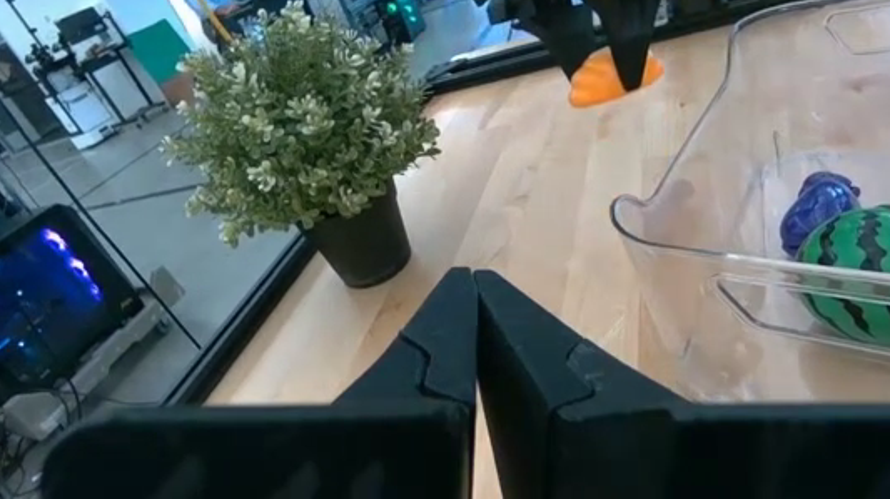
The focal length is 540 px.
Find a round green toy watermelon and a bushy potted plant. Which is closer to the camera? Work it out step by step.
Round green toy watermelon: at (889, 239), depth ≈ 22.6 cm
Bushy potted plant: at (311, 126), depth ≈ 33.1 cm
Compare the depths: 22.6 < 33.1
Closer: round green toy watermelon
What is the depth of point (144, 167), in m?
4.542
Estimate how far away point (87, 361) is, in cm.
211.3
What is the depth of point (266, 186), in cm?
33.4
